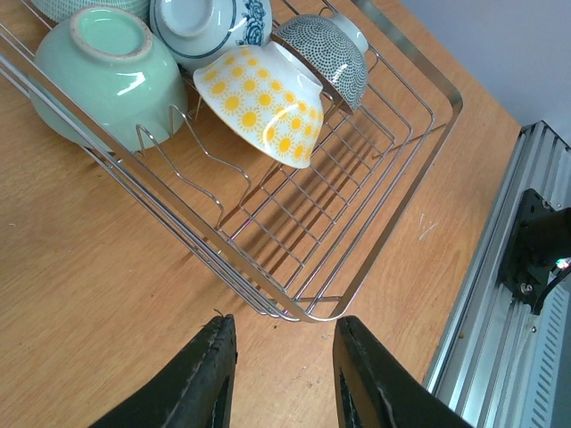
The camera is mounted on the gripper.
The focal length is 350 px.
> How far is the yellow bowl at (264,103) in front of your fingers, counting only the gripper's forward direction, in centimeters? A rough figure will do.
around 18 centimeters
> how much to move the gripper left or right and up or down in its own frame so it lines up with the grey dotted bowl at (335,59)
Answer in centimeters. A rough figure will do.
right: 4 centimeters, up: 6 centimeters
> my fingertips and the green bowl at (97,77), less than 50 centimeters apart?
yes
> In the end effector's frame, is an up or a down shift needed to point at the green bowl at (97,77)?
up
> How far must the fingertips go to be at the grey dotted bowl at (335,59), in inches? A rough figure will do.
around 11 inches
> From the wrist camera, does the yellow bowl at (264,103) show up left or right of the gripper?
left
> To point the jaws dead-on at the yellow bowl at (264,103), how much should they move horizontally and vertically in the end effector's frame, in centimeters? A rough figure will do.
left: 2 centimeters, up: 3 centimeters
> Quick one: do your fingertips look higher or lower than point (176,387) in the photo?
higher
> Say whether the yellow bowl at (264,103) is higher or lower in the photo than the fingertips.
higher
